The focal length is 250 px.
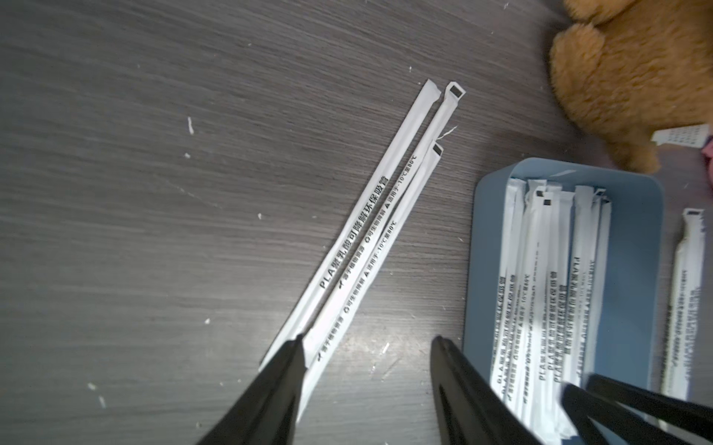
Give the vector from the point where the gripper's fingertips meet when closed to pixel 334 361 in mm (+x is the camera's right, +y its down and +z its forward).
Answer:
(-21, 54, 95)

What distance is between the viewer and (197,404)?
16.6 cm

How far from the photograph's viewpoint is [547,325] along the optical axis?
0.774 ft

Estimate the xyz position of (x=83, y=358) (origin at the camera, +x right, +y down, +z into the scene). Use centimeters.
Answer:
(-16.6, 8.0, 14.8)

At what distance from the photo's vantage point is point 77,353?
0.484 ft

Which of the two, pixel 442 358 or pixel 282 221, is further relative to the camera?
pixel 282 221

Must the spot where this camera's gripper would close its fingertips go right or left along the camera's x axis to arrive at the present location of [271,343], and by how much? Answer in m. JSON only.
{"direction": "left", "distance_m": 0.065}

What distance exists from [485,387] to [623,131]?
25.7 centimetres

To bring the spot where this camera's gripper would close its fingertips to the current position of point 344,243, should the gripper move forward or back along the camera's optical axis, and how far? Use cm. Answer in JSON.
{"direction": "forward", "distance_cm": 9.1}

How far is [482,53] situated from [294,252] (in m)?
0.224

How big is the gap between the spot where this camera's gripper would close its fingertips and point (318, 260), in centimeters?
9.8

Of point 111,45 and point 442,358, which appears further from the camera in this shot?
point 111,45

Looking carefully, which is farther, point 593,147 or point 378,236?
point 593,147

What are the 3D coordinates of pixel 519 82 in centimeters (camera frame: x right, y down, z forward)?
(14.6, -11.6, 23.1)

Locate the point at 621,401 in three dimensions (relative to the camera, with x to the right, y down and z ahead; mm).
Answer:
(163, 110, 156)

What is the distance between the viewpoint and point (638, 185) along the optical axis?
23.2cm

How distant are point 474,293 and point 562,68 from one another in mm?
203

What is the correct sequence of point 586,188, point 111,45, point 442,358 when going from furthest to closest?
point 586,188
point 111,45
point 442,358

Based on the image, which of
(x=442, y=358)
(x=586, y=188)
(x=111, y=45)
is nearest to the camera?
(x=442, y=358)

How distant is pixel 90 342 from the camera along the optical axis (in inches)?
5.87

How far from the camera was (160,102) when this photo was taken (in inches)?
6.09

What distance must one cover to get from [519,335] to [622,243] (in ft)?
0.472

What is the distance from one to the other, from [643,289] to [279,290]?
1.092 ft

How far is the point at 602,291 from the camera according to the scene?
0.831 feet

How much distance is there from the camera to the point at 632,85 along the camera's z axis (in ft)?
0.621

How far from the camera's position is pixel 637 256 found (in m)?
0.240

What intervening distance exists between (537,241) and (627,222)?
4.21 inches
